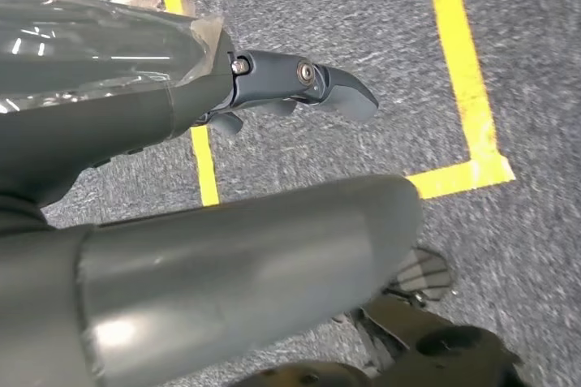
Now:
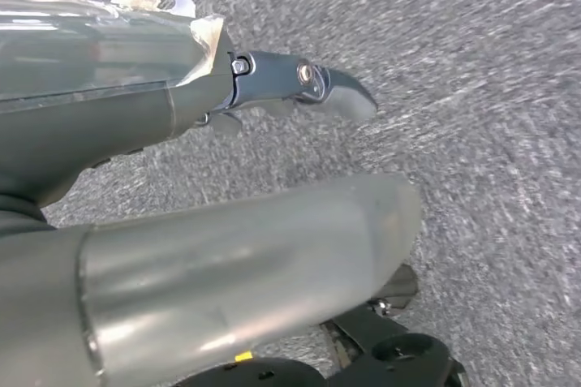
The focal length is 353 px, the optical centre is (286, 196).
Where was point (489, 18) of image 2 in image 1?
out of view
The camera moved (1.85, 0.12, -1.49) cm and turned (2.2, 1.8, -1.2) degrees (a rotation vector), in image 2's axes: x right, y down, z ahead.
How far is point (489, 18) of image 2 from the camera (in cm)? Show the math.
In image 1: out of view, so can't triangulate
Estimated depth ≈ 43.0 cm
